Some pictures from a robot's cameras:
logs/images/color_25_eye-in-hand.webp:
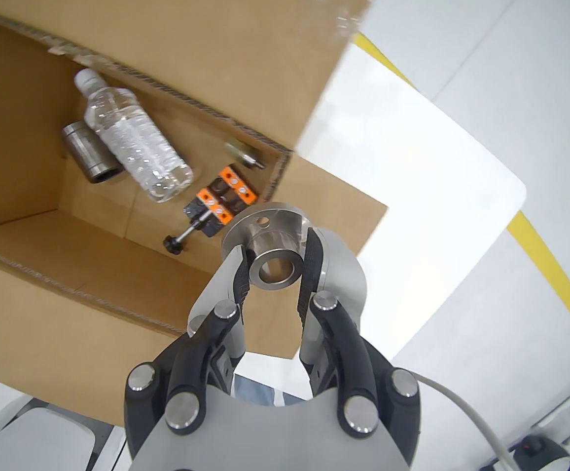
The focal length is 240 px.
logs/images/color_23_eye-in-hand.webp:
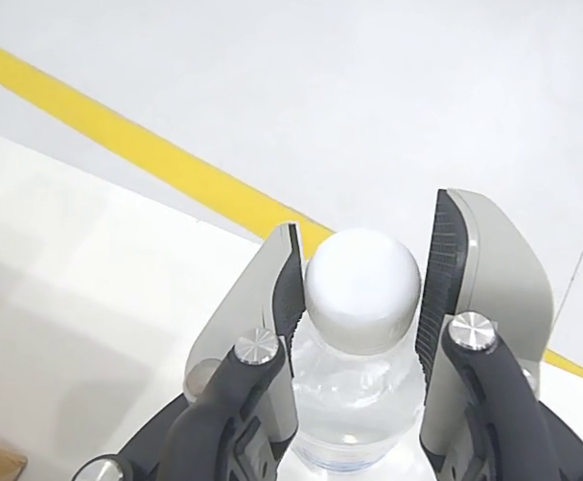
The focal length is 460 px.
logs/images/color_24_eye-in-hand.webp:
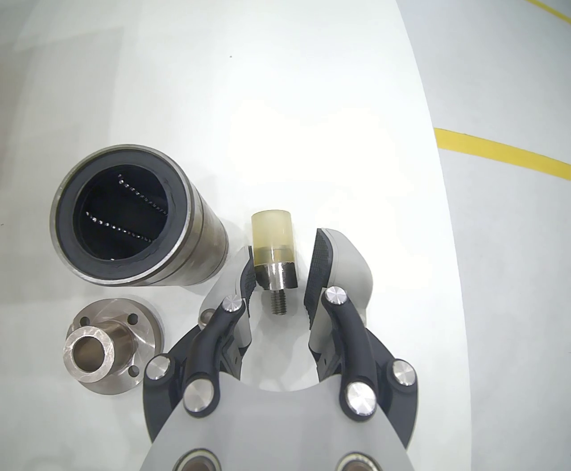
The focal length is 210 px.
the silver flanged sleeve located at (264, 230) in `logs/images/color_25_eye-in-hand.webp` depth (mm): 138
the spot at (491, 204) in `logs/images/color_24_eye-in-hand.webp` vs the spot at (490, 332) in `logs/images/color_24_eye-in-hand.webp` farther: spot at (491, 204) in `logs/images/color_24_eye-in-hand.webp`
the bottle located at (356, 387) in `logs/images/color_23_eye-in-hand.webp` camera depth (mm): 140
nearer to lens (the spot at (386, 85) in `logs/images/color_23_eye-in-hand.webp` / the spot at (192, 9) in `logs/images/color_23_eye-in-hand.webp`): spot at (386, 85) in `logs/images/color_23_eye-in-hand.webp`
